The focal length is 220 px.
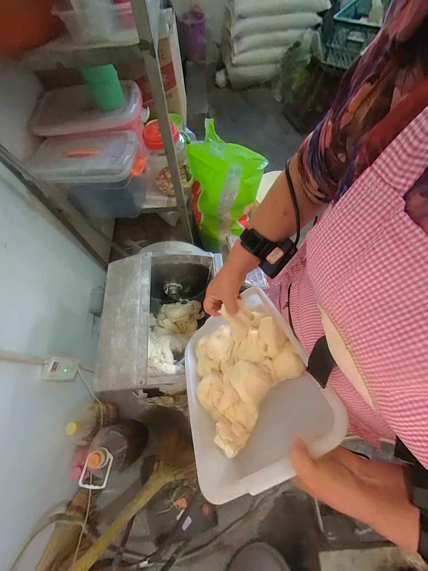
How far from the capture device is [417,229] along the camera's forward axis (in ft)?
0.507

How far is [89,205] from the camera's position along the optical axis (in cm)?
79.6

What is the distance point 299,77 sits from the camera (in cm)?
202.0

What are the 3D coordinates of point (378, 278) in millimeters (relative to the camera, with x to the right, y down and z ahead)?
(132, -6, 177)

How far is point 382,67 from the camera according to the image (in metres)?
0.162

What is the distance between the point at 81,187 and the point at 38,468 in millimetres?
985

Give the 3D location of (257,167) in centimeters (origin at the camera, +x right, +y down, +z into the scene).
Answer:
(17.2, -46.5, 86.8)

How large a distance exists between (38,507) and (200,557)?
0.632 m

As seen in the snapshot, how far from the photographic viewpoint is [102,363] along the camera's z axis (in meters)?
0.623

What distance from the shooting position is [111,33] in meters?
0.438

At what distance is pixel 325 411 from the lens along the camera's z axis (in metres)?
0.387

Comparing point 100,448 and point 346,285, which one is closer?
point 346,285

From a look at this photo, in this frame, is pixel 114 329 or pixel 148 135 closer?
pixel 114 329

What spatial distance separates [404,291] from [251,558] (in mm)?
1183

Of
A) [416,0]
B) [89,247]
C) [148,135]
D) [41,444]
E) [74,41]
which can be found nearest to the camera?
[416,0]

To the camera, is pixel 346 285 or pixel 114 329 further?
pixel 114 329

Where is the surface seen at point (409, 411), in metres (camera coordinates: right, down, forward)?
(0.154, 0.099, 0.174)

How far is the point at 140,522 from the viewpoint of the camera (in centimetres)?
92.4

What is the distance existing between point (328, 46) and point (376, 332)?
198.7cm

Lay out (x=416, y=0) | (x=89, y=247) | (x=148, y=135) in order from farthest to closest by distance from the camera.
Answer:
(x=89, y=247) > (x=148, y=135) > (x=416, y=0)

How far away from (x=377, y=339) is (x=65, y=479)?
1.179 meters

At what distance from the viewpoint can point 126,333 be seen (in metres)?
0.632

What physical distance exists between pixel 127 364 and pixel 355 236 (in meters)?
0.590
